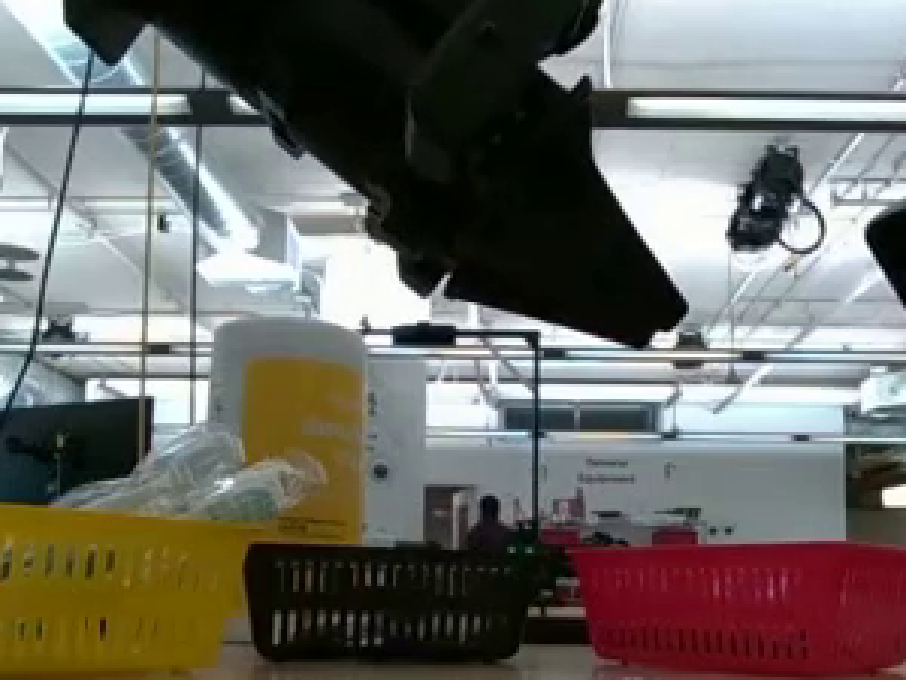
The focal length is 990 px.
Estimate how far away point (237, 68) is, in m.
0.31
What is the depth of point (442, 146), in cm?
23.8
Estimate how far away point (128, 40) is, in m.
0.33
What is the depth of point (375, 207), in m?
0.33
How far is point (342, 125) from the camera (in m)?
0.31
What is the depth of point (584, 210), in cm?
30.3
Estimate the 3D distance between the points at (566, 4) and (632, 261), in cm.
8.8
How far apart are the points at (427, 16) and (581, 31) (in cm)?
6.9
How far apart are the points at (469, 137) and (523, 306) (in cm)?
12.1
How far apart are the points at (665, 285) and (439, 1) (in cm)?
11.1
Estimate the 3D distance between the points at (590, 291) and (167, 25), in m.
0.16
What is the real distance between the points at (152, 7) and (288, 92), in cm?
5.5
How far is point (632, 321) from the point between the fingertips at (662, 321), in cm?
1.8
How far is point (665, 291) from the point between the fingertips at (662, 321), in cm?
2.4
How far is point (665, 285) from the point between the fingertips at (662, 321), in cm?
2.5
